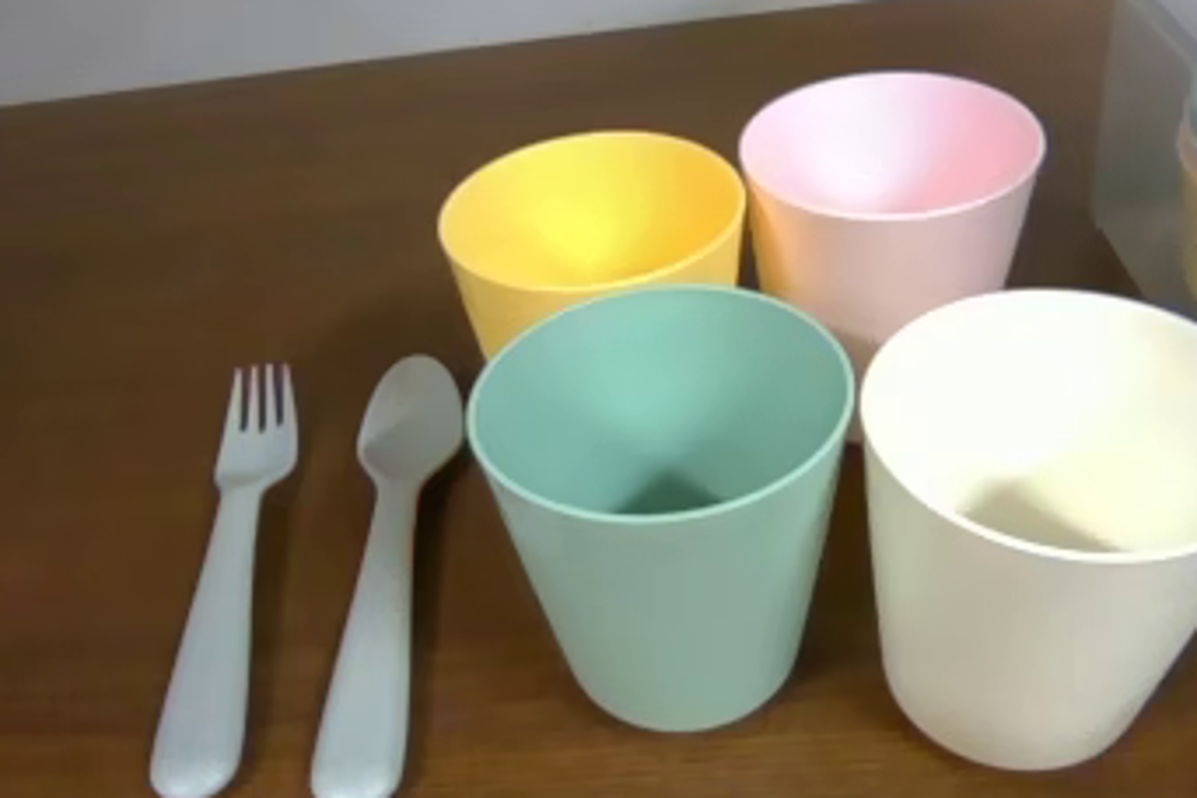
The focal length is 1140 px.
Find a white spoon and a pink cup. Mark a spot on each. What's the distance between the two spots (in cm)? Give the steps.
White spoon: at (407, 435), depth ≈ 35.2 cm
Pink cup: at (890, 155), depth ≈ 32.1 cm
Difference across the image ≈ 16.1 cm
Depth difference = 35.2 − 32.1 = 3.1 cm
Total distance = √(difference across the image² + depth difference²) = √(16.1² + 3.1²) = 16.4 cm
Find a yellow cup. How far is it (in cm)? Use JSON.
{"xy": [603, 211], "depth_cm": 31.9}
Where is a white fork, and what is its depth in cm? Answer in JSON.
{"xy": [197, 729], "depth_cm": 28.4}
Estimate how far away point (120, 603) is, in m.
0.327
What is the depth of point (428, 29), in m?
0.578
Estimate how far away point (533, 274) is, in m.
0.320
